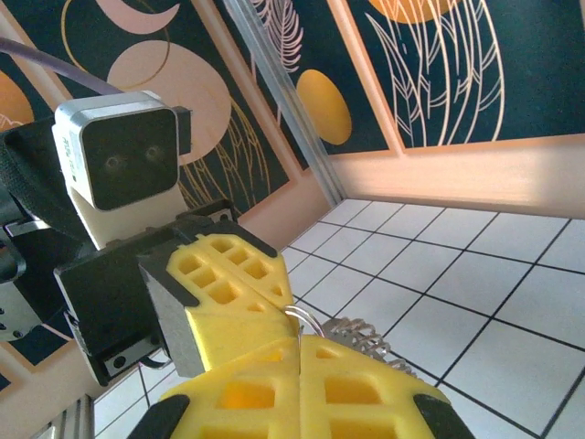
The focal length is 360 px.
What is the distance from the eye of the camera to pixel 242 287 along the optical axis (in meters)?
0.143

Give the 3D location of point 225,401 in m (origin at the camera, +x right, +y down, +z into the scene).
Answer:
(-0.013, 0.034, 0.069)

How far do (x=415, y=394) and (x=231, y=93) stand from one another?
32.78 inches

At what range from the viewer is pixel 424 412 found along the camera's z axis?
5.7 cm

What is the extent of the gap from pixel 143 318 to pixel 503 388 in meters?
0.346

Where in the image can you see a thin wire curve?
(305,318)

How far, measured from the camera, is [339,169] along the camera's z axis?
2.993 feet

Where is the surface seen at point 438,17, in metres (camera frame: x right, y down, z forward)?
(0.201, -0.282, 0.491)

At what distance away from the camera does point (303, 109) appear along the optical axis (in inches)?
34.12

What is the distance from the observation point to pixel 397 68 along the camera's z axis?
0.592 metres

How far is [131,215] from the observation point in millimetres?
171

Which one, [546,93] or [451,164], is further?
[451,164]

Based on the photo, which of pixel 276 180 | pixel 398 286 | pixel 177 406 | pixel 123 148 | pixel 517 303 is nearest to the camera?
pixel 177 406

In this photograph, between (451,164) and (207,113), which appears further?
(207,113)

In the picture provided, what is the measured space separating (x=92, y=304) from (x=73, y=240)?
0.112 meters

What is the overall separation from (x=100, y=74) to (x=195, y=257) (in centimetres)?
69.0

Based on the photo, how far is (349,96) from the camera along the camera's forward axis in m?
0.722

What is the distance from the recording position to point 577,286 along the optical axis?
1.308 feet
